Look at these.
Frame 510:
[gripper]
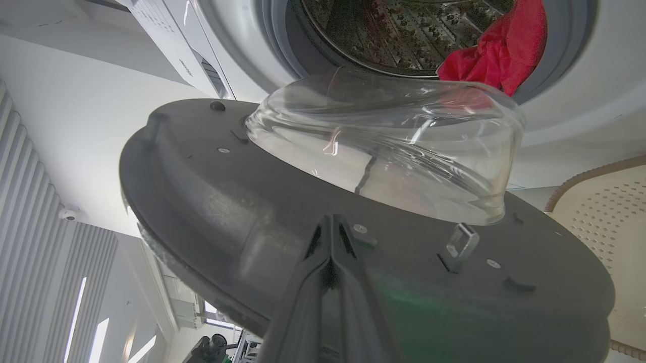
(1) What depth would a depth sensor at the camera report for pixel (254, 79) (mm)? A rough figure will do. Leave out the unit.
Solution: 347
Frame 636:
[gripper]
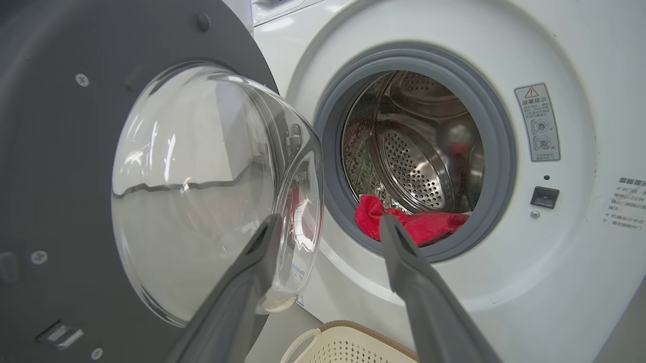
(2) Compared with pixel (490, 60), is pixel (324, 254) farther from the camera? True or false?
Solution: true
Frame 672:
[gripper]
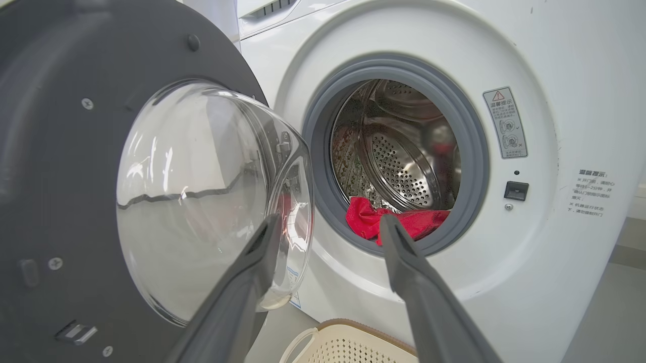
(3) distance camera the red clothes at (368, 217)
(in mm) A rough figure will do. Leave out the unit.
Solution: 500
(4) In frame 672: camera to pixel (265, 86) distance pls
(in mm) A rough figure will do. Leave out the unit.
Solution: 474
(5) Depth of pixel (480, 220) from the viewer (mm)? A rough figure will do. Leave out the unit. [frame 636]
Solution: 305
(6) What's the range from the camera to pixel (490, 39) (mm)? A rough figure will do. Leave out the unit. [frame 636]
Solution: 239
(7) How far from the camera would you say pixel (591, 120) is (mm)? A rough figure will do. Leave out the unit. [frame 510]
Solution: 262
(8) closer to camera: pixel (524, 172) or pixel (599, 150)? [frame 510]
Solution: pixel (599, 150)
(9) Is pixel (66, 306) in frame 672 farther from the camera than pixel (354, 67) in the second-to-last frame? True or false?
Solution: false
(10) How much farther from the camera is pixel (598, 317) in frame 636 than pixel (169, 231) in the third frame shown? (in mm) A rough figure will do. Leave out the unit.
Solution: 47
